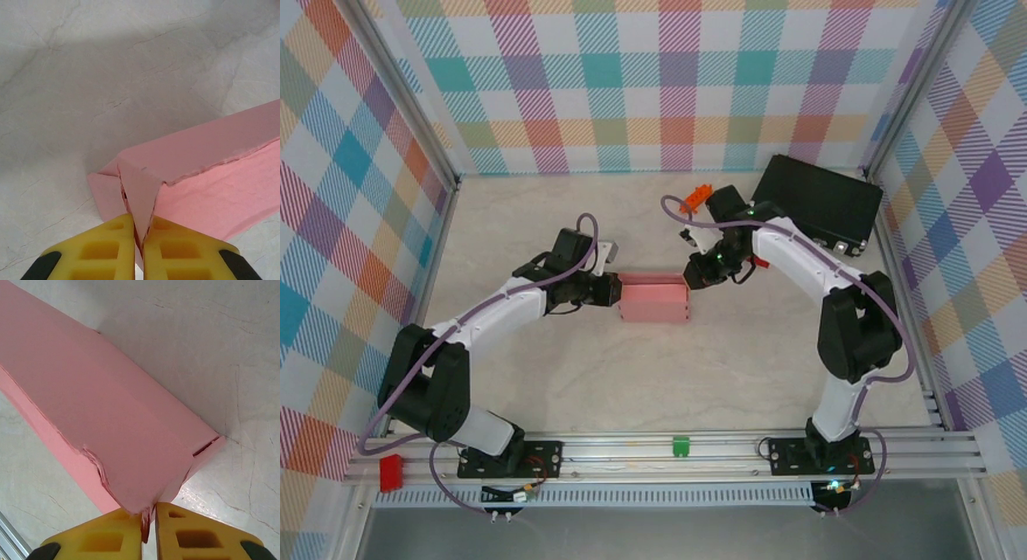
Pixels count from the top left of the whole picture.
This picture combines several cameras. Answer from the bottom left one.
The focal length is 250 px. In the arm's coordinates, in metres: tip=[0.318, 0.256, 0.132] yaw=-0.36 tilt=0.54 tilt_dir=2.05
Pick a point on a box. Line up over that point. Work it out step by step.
Box: pixel (91, 416)
Going straight down, the gripper lands at: (207, 452)
Gap right in the picture ≈ -0.015 m
Gap up in the picture ≈ 0.038 m
Picture right, in the arm's axes = (cos(yaw), sin(yaw)) = (cos(-0.36), sin(-0.36)) = (0.936, -0.352)
Picture up, in the arm's axes = (-sin(yaw), cos(yaw)) = (0.352, 0.936)
Move = gap right × picture right + gap up × picture up = -0.015 × (0.936, -0.352) + 0.038 × (0.352, 0.936) = (-0.001, 0.041) m
Goal = tip + move = (0.318, 0.256) + (-0.001, 0.041) = (0.317, 0.297) m
Distance to move = √((-0.001)² + 0.041²) = 0.041 m
Already lined up (within 0.02 m)? 0.041 ≥ 0.02, so no
